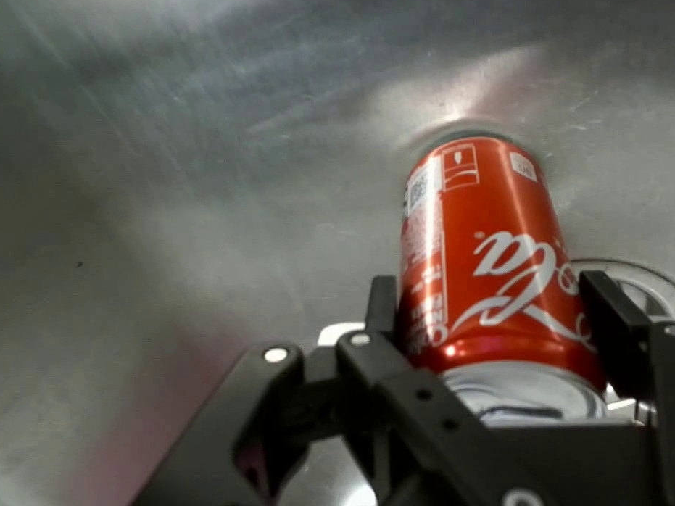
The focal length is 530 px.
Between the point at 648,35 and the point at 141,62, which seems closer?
the point at 648,35

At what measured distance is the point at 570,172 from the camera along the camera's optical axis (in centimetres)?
18.9

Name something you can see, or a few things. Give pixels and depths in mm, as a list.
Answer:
- Coca Cola can (491, 255): 125 mm

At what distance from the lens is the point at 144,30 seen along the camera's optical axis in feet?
0.590

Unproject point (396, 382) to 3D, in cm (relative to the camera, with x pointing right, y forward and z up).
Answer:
(1.1, 9.8, -2.4)

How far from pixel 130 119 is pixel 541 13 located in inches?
5.59

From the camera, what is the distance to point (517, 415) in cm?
11.5

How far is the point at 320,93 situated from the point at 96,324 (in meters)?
0.110

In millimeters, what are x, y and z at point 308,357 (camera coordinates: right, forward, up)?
(-7, 126, -25)

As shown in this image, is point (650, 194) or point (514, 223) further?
point (650, 194)

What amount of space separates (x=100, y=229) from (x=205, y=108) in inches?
2.23

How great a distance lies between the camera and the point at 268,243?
0.765ft

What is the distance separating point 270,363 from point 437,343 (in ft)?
0.120

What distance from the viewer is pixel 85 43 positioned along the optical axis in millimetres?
178

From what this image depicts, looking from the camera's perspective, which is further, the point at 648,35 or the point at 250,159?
the point at 250,159

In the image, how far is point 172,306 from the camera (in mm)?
229

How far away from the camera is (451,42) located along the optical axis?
0.167 meters

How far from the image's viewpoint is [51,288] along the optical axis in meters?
0.177
